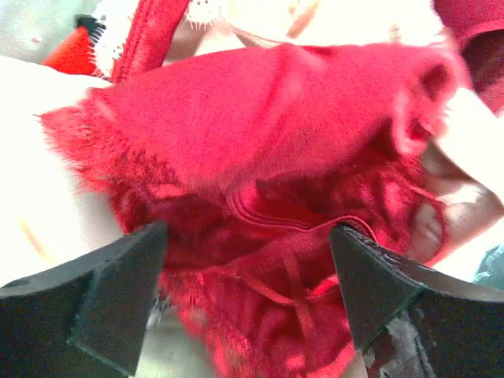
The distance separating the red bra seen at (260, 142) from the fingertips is 5.9 cm.
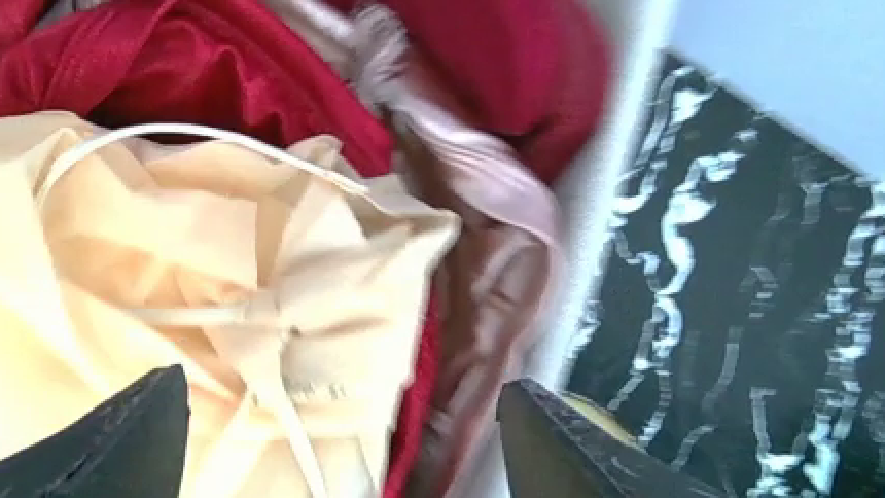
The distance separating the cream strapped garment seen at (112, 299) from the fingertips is 10.3 cm.
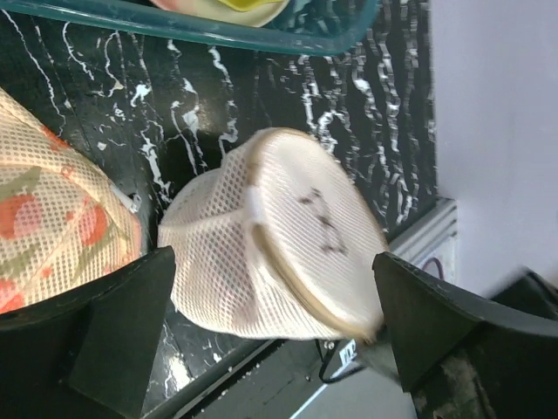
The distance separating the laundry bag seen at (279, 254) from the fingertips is 5.7 cm.
